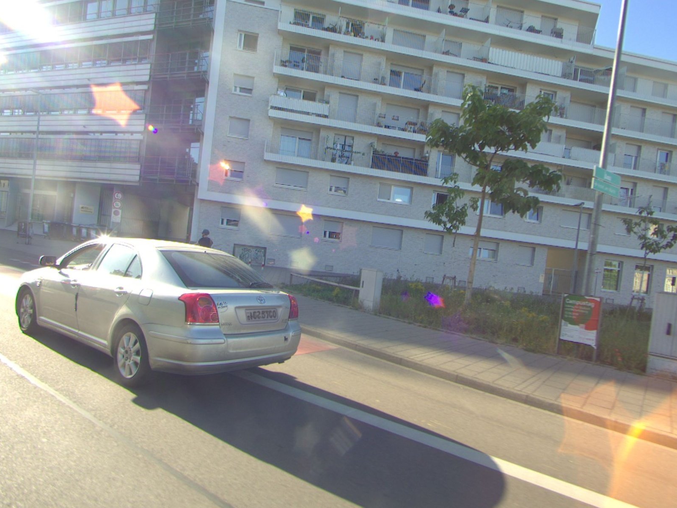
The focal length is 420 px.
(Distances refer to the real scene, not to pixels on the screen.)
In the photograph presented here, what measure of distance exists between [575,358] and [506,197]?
4.47 metres

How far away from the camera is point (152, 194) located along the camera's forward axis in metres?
33.7

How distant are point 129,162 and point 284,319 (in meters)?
29.3

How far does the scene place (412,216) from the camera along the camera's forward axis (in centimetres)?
2963

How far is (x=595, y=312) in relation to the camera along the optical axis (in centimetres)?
759

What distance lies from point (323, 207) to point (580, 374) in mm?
23230

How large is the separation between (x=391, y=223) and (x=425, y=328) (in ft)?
66.2

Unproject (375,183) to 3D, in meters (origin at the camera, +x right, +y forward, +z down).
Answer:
(2.59, 29.29, -4.72)

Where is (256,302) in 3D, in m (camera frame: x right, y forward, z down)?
(-0.77, 3.95, 0.44)

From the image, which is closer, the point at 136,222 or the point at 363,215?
the point at 363,215

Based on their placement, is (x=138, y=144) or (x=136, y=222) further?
(x=136, y=222)

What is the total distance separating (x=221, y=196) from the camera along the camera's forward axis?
28084mm

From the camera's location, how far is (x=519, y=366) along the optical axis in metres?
6.81

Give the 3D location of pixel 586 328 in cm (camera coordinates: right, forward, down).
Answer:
(466, 767, 135)

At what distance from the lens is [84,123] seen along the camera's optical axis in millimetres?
30907

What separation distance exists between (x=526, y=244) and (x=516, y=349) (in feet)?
83.8

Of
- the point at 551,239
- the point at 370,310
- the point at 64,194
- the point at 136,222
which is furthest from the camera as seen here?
the point at 136,222

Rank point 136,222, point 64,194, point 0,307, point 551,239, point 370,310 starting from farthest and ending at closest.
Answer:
point 136,222 → point 64,194 → point 551,239 → point 370,310 → point 0,307

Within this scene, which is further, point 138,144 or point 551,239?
point 551,239

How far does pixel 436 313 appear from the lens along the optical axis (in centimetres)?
1161

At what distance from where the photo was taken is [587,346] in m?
7.61

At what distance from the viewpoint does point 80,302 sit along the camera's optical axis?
490 centimetres

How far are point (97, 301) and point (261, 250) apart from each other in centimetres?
2443
